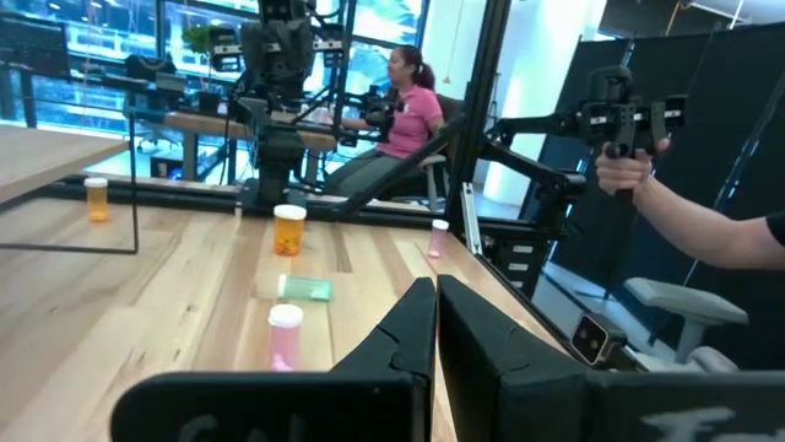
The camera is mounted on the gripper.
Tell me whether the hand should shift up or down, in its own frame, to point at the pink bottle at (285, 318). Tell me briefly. You'd move down.
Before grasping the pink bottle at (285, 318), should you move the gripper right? Nope.
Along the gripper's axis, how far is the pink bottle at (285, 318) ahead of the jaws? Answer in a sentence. Along where the gripper points, the separation between its tips and the pink bottle at (285, 318) is 18.7 cm.
